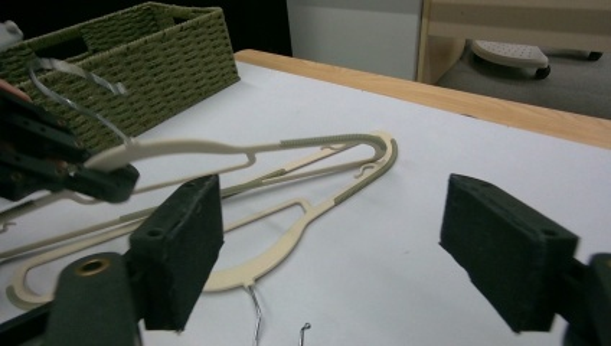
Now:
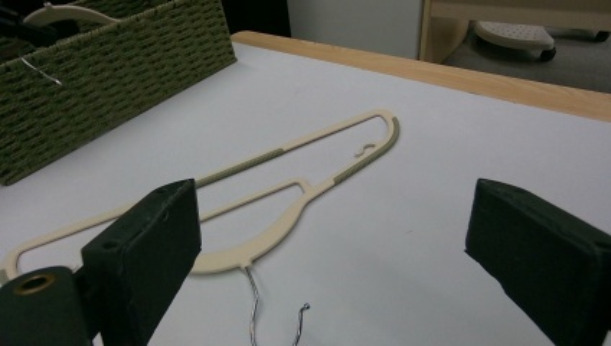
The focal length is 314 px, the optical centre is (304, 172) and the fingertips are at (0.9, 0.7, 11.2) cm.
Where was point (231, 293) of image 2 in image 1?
[234, 312]
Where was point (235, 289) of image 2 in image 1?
[239, 307]
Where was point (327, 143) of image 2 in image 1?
[327, 164]
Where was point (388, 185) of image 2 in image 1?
[386, 206]
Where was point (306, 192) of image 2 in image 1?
[307, 212]
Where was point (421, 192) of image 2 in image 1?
[418, 213]
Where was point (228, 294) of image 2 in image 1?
[232, 313]
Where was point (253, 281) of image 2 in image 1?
[256, 299]
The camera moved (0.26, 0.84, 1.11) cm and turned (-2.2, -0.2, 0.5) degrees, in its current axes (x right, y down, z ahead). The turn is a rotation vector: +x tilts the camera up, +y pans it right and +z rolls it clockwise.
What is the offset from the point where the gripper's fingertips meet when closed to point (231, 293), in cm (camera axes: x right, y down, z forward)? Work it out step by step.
Same point in image 1: (234, 312)
Lens distortion: small
Corrected for the turn = (234, 312) rotated by (2.2, 0.2, -0.5) degrees = (237, 298)
Parallax in x = 237 − 231 = 6 px, too small to triangulate
Depth ≈ 23.1 cm
Right of the camera = (x − centre x) × depth / focal length = (231 − 304) × 23.1 / 314 = -5.4 cm
Down from the camera = (y − centre y) × depth / focal length = (293 − 172) × 23.1 / 314 = 8.9 cm
From the fingertips = (right, down, depth) − fingertips = (-5.4, 8.9, 23.1) − (0.9, 0.7, 11.2) = (-6.3, 8.2, 11.9) cm
If I closed now, would that point be between the fingertips? no
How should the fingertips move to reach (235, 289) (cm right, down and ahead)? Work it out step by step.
Same point in image 1: (239, 307)
Lens distortion: small
Corrected for the turn = (239, 307) rotated by (2.2, 0.2, -0.5) degrees = (242, 293)
Parallax in x = 242 − 235 = 7 px, too small to triangulate
Depth ≈ 23.3 cm
Right of the camera = (x − centre x) × depth / focal length = (235 − 304) × 23.3 / 314 = -5.1 cm
Down from the camera = (y − centre y) × depth / focal length = (289 − 172) × 23.3 / 314 = 8.7 cm
From the fingertips = (right, down, depth) − fingertips = (-5.1, 8.7, 23.3) − (0.9, 0.7, 11.2) = (-6.0, 8.0, 12.1) cm
If I closed now, would that point be between the fingertips? no
